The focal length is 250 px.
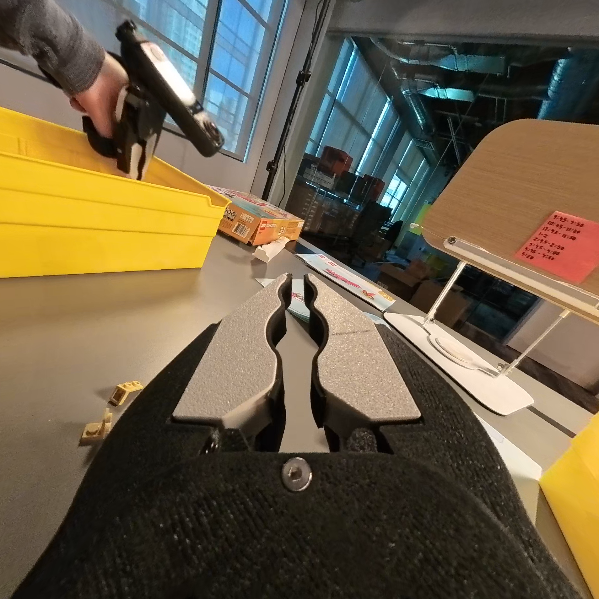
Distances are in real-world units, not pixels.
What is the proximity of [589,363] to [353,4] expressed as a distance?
4.747 metres

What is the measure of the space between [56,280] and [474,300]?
4657 mm

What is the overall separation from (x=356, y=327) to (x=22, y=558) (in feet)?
0.504

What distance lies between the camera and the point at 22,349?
16.3cm

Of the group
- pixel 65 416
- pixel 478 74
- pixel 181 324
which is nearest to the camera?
pixel 65 416

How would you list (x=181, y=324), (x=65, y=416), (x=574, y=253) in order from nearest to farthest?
(x=65, y=416) → (x=181, y=324) → (x=574, y=253)

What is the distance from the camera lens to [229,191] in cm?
61.7

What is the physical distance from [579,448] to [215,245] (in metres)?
0.511

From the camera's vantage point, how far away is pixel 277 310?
10.4cm

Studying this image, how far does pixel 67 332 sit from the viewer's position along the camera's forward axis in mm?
187

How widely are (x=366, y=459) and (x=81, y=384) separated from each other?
0.612 ft

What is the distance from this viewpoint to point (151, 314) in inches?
9.37

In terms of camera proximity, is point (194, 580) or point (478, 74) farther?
point (478, 74)

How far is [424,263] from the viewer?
3057mm

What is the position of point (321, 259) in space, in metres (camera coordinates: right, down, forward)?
(0.057, -0.102, 0.645)

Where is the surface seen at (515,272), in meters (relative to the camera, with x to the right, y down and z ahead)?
(0.306, -0.039, 0.360)

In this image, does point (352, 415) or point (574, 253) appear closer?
point (352, 415)

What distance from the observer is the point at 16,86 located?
1.801 meters

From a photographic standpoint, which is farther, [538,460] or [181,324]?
[538,460]

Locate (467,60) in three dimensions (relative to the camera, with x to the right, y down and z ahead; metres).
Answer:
(1.890, -2.699, 2.843)

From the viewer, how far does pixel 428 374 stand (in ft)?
0.249

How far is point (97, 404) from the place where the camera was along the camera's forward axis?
0.500 feet

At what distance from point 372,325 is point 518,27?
331.1 cm
